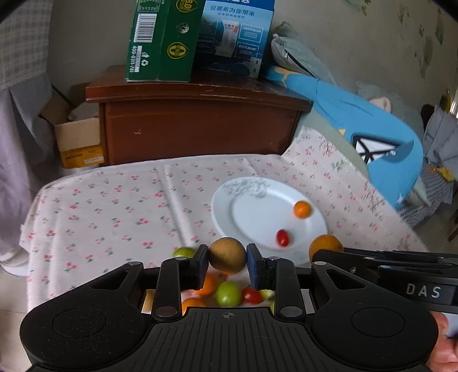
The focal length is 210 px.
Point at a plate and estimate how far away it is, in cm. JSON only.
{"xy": [250, 208], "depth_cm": 36.7}
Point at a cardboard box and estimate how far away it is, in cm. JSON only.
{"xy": [164, 34], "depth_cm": 25.6}
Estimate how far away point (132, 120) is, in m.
0.343
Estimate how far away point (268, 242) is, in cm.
31.3
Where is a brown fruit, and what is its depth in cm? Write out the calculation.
Location: (226, 252)
Edge pixels: (227, 237), (227, 273)
Size in pixels = 273 - 237 = 36 px
Real size ≈ 2.5 cm
Depth = focal length · real size / size in pixels = 210 · 2.5 / 36 = 14.6 cm
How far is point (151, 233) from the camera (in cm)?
28.8
